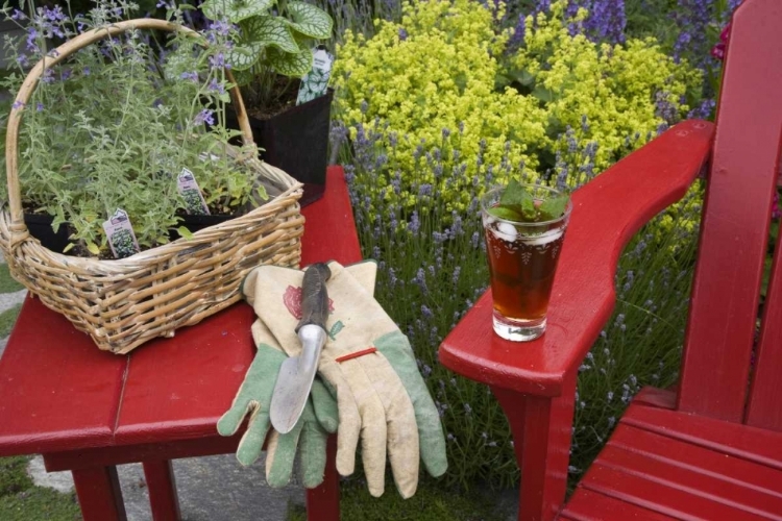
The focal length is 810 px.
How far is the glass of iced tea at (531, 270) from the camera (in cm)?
109.7
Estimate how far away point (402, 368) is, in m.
1.293
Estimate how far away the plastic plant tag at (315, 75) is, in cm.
183.8
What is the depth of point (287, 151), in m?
1.838
